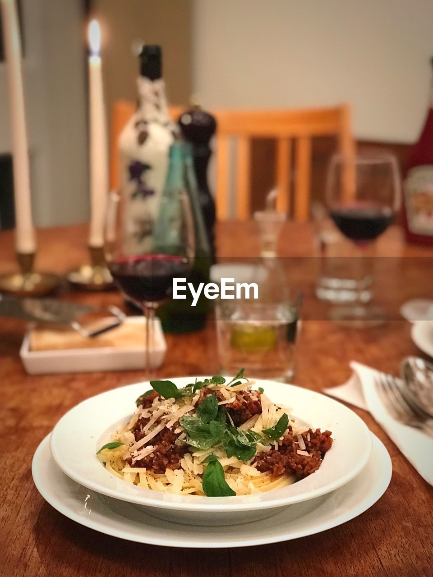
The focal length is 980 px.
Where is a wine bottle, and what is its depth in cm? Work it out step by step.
Location: (145, 151)
Edges: (138, 251), (155, 45)
Size in the image = √((155 - 138)² + (251 - 45)²) = 207 px
Actual size ≈ 24.5 cm
Distance from the camera = focal length · actual size / size in the image = 980 · 24.5 / 207 = 116.0 cm
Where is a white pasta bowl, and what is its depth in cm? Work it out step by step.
Location: (200, 508)
Edges: (52, 453), (368, 457)
Size in the image = √((368 - 52)² + (457 - 453)²) = 316 px
Actual size ≈ 23.6 cm
Distance from the camera = focal length · actual size / size in the image = 980 · 23.6 / 316 = 73.2 cm
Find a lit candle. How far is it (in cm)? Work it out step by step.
Location: (97, 139)
Edges: (94, 20), (99, 245)
Size in the image = √((99 - 94)² + (245 - 20)²) = 225 px
Actual size ≈ 28.9 cm
Distance from the camera = focal length · actual size / size in the image = 980 · 28.9 / 225 = 125.9 cm
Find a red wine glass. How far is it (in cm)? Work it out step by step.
Location: (149, 254)
Edges: (148, 375), (165, 193)
Size in the image = √((165 - 148)² + (375 - 193)²) = 183 px
Actual size ≈ 18.5 cm
Distance from the camera = focal length · actual size / size in the image = 980 · 18.5 / 183 = 99.1 cm
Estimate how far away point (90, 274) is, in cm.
126.3
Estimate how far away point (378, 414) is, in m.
0.883
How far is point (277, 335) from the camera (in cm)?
99.3
